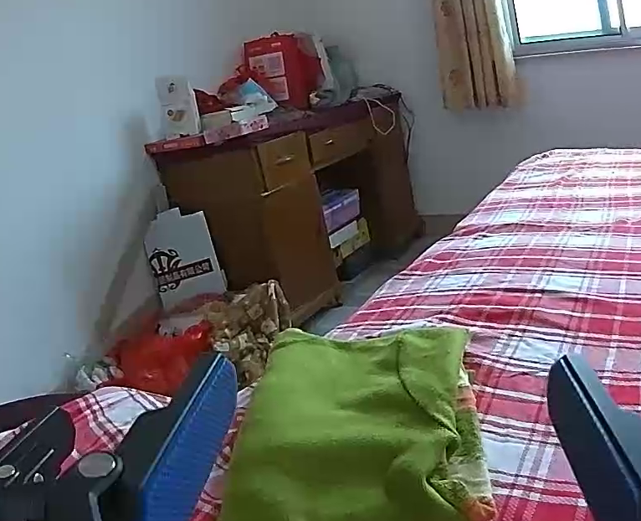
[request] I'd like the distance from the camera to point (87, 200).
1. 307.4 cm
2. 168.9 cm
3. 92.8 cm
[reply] 2. 168.9 cm
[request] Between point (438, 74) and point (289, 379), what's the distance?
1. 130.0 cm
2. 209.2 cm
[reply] 2. 209.2 cm
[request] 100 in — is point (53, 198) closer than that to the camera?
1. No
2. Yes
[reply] 2. Yes
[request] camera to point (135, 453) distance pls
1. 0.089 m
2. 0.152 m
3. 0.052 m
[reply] 1. 0.089 m
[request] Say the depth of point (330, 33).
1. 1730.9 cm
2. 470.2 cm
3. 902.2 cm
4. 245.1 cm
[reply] 4. 245.1 cm
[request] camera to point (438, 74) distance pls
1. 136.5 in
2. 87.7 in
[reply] 2. 87.7 in
